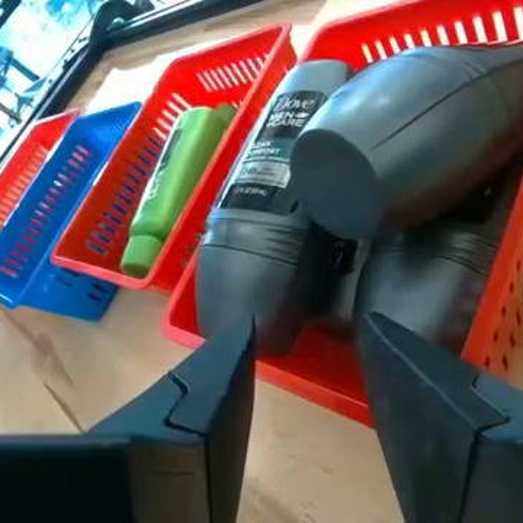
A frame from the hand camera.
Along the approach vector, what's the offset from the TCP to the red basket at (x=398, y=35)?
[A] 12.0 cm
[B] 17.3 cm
[A] 12.0 cm
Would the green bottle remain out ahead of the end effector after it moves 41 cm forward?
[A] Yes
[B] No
[B] No
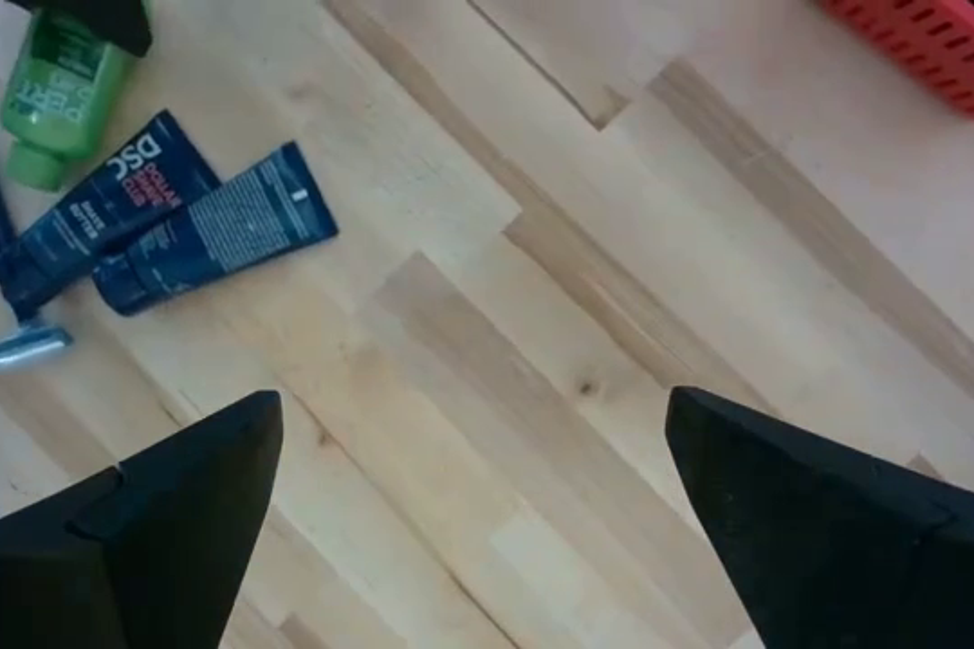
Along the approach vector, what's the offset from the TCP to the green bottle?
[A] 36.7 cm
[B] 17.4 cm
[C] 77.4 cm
[B] 17.4 cm
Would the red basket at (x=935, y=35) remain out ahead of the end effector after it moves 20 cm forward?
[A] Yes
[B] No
[B] No
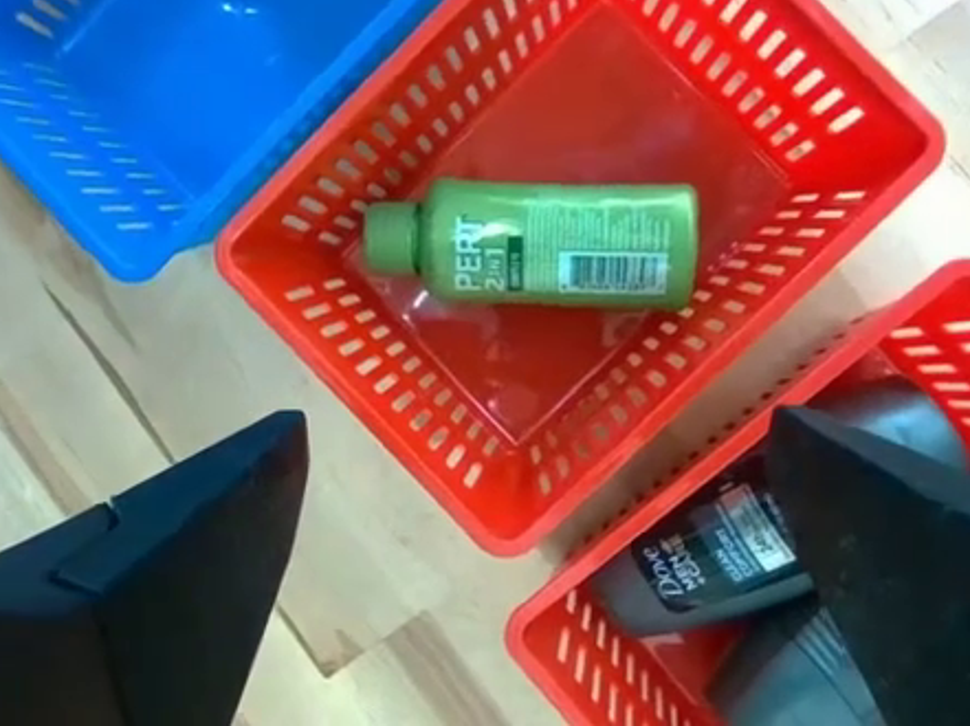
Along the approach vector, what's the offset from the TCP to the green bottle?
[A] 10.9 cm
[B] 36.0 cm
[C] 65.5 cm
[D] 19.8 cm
[A] 10.9 cm
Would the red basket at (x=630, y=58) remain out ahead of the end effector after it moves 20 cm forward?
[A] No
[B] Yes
[A] No
